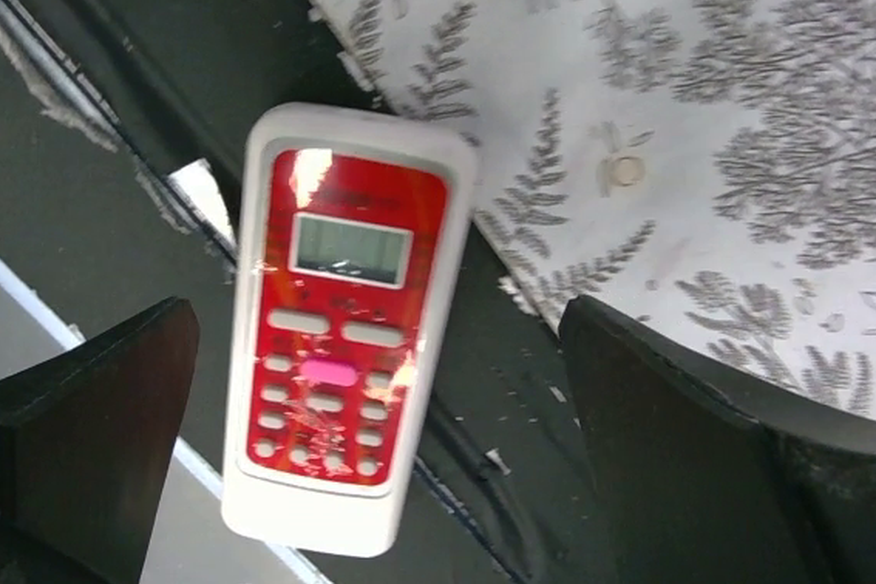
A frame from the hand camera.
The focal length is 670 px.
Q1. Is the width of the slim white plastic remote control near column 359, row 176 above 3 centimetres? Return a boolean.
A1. true

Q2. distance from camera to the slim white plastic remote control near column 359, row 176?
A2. The slim white plastic remote control near column 359, row 176 is at a depth of 154 millimetres.

